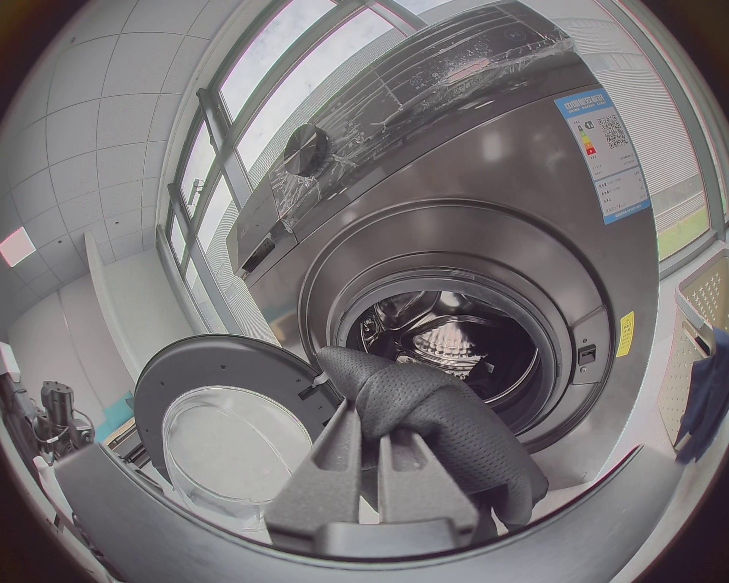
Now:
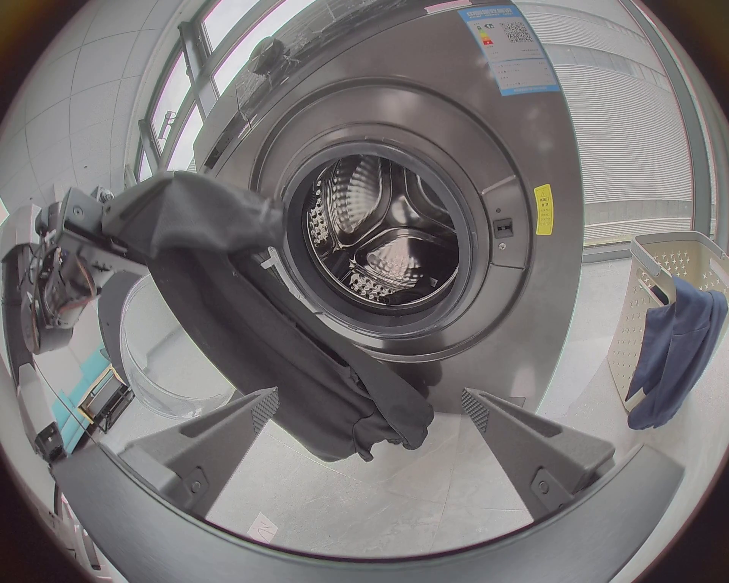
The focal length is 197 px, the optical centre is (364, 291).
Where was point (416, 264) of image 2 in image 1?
[471, 345]
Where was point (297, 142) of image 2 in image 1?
[357, 265]
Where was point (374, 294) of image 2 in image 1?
hidden
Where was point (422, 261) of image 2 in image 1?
[477, 342]
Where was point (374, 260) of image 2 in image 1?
[423, 343]
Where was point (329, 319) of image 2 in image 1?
hidden
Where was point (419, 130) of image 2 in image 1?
[511, 264]
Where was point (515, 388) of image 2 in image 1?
[579, 467]
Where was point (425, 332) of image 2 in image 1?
hidden
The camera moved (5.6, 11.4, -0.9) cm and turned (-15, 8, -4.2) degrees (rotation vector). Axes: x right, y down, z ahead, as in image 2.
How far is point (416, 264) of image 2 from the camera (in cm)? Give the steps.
Same point in image 1: (471, 345)
Lens distortion: too large to triangulate
Depth by eye ≈ 58.3 cm
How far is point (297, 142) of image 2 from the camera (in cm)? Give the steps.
Same point in image 1: (357, 265)
Lens distortion: too large to triangulate
Depth by eye ≈ 22.6 cm
